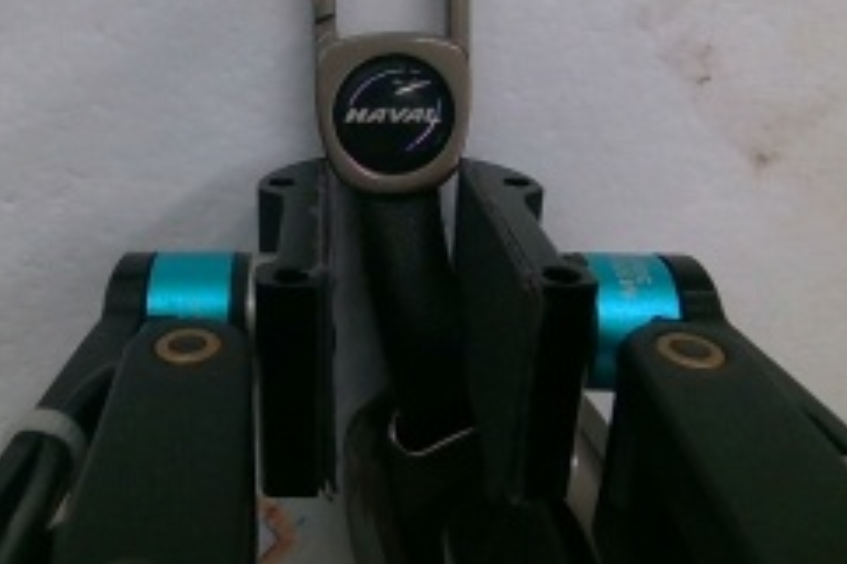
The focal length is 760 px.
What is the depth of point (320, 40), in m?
0.101
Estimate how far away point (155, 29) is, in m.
0.105
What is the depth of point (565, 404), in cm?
7.2
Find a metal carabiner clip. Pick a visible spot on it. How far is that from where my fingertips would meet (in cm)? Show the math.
Where the fingertips would meet: pixel (383, 239), depth ≈ 11.4 cm
Metal carabiner clip: pixel (393, 85), depth ≈ 8.8 cm
Ahead = object depth - fingertip depth = 8.8 - 11.4 = -2.6 cm
Right of the fingertips ≈ -0.1 cm
Down from the fingertips ≈ -1.9 cm
Straight-line distance = sqrt(ahead^2 + right^2 + down^2) = sqrt((-2.6)^2 + (-0.1)^2 + (-1.9)^2) = 3.2 cm
